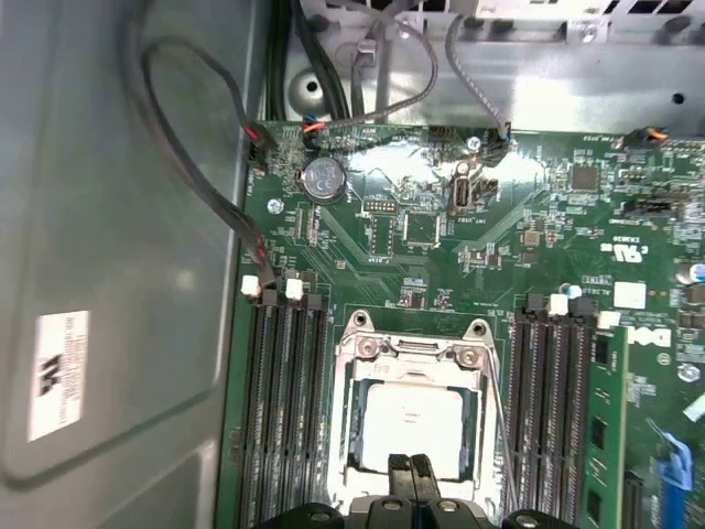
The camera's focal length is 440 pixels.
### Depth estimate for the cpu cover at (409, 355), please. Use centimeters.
20.1 centimeters

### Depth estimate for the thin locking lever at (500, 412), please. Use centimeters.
19.7 centimeters

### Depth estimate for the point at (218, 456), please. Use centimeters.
21.3 centimeters

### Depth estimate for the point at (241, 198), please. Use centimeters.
21.8 centimeters

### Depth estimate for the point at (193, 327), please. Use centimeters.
18.1 centimeters

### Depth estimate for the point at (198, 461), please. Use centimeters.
20.2 centimeters

